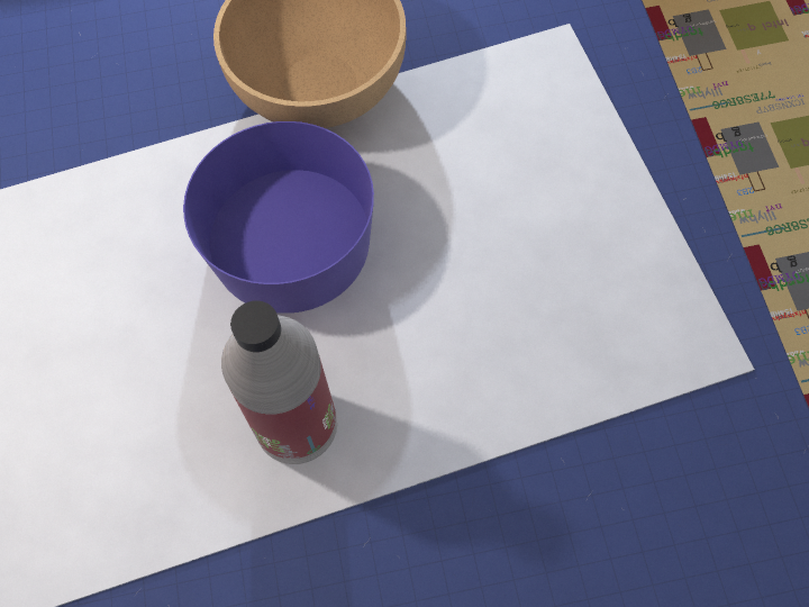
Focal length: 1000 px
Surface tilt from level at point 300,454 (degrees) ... 90
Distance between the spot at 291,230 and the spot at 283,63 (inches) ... 7
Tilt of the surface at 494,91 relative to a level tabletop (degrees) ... 0
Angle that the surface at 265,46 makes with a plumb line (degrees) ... 47
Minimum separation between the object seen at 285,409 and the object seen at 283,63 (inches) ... 9
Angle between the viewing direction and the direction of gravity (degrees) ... 26
